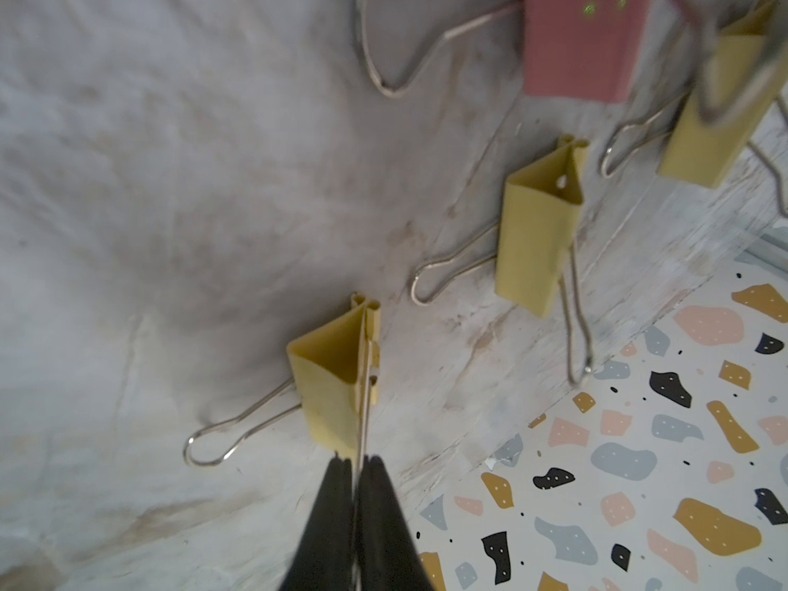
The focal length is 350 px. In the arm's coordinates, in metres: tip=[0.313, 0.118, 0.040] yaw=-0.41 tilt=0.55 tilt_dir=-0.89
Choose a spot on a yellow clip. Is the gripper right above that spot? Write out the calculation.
Yellow clip: pixel (328, 386)
Where the gripper would land: (343, 442)
Error right in the picture: about -0.001 m
Error up in the picture: about 0.017 m
Picture right, in the arm's axes = (cos(yaw), sin(yaw)) = (cos(-0.41), sin(-0.41)) = (0.917, -0.399)
Picture up, in the arm's axes = (-sin(yaw), cos(yaw)) = (0.399, 0.917)
Move = error right * picture right + error up * picture up = -0.001 * (0.917, -0.399) + 0.017 * (0.399, 0.917) = (0.006, 0.016) m
New position = tip + move = (0.313, 0.118) + (0.006, 0.016) = (0.319, 0.134) m
Length of the move = sqrt(0.006^2 + 0.016^2) = 0.017 m
Lined up (within 0.02 m)? 0.017 < 0.02, so yes
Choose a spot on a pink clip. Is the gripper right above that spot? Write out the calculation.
Pink clip: pixel (580, 30)
Where the gripper would land: (343, 442)
Error right in the picture: about 0.053 m
Error up in the picture: about 0.089 m
Picture right, in the arm's axes = (cos(yaw), sin(yaw)) = (cos(-0.41), sin(-0.41)) = (0.917, -0.399)
Picture up, in the arm's axes = (-sin(yaw), cos(yaw)) = (0.399, 0.917)
Move = error right * picture right + error up * picture up = 0.053 * (0.917, -0.399) + 0.089 * (0.399, 0.917) = (0.084, 0.060) m
New position = tip + move = (0.313, 0.118) + (0.084, 0.060) = (0.397, 0.178) m
Length of the move = sqrt(0.084^2 + 0.060^2) = 0.103 m
Lined up (within 0.02 m)? 0.103 >= 0.02, so no
